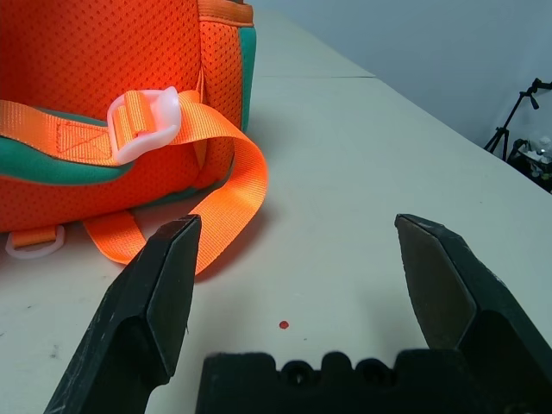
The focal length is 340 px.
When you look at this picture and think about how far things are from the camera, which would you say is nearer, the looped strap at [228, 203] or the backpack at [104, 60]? The backpack
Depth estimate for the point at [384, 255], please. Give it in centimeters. 19.9 cm
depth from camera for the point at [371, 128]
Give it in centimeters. 36.1 cm
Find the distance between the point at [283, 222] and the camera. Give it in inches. 8.5 in
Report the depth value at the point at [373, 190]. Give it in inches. 10.2 in
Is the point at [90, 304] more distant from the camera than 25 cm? No
